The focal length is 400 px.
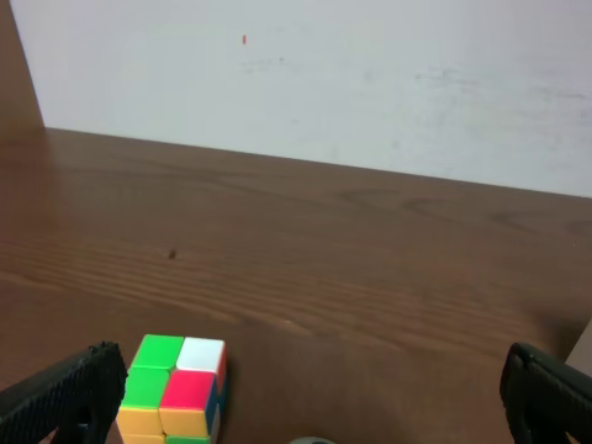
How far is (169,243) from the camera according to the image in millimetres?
418

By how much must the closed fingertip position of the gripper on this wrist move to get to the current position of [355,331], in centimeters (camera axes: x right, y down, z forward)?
(4.7, 5.5, 23.1)

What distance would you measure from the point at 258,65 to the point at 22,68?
38.6cm

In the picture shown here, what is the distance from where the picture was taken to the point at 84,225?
1.441ft

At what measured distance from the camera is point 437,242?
1.467ft

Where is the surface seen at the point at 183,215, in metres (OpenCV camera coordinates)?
(-0.130, -0.008, 0.468)

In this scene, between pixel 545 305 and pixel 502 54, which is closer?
pixel 545 305

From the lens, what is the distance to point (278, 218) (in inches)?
18.54

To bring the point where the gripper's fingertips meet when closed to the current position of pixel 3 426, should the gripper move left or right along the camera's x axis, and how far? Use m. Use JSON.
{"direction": "left", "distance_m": 0.047}

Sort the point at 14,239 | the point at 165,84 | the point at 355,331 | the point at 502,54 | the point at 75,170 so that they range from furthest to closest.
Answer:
the point at 165,84, the point at 75,170, the point at 502,54, the point at 14,239, the point at 355,331

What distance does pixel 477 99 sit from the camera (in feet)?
1.736

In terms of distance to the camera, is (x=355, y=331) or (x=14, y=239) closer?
(x=355, y=331)

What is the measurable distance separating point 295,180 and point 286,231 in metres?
0.132

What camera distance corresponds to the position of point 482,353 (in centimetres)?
31.3

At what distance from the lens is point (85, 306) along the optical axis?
335mm

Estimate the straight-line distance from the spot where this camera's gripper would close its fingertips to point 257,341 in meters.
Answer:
0.229

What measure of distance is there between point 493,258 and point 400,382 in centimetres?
21.0

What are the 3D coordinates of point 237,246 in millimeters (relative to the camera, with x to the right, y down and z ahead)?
(-61, 25, 420)

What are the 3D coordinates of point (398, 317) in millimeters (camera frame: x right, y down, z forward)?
(89, 82, 343)

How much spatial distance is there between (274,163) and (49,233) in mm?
308

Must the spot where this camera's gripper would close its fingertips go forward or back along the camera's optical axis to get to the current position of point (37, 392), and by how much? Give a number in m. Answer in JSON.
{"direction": "back", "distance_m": 0.025}

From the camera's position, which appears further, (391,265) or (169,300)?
(391,265)

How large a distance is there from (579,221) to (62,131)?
2.595 feet

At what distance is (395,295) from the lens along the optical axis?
366 millimetres

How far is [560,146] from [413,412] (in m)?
0.458

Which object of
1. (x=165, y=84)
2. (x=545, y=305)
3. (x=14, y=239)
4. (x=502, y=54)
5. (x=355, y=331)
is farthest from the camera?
(x=165, y=84)

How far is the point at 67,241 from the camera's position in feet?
1.349
